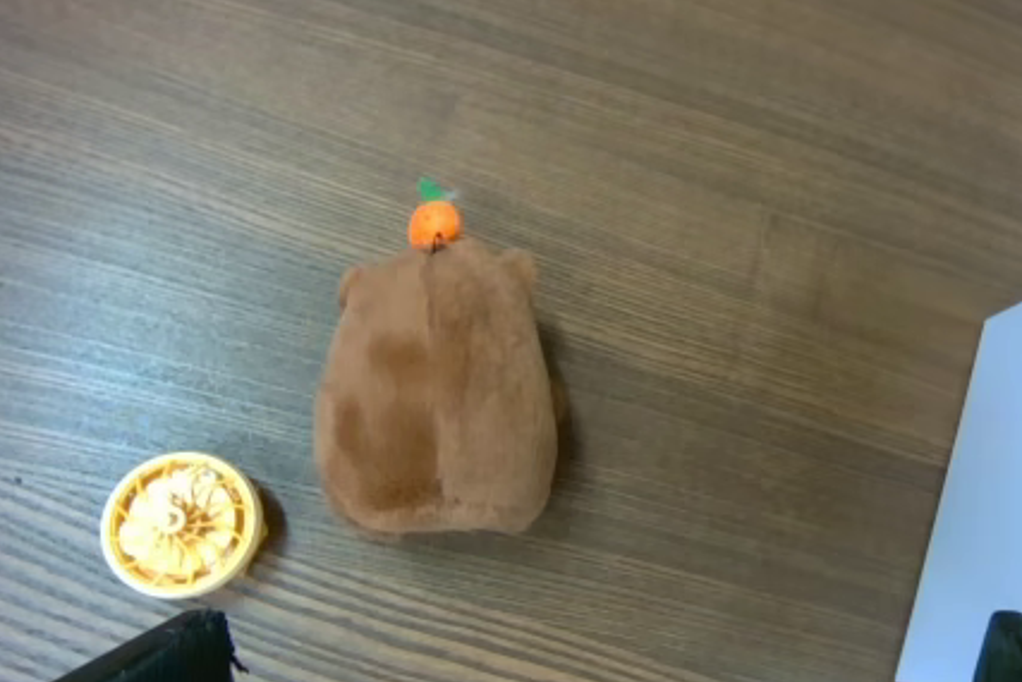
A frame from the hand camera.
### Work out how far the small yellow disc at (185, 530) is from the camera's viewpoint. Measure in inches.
Roughly 10.7 in

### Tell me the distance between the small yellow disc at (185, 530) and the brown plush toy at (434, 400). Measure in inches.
Roughly 4.2 in

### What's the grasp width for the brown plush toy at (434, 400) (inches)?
Roughly 2.9 in

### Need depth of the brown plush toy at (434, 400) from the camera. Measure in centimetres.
Roughly 24.9 cm

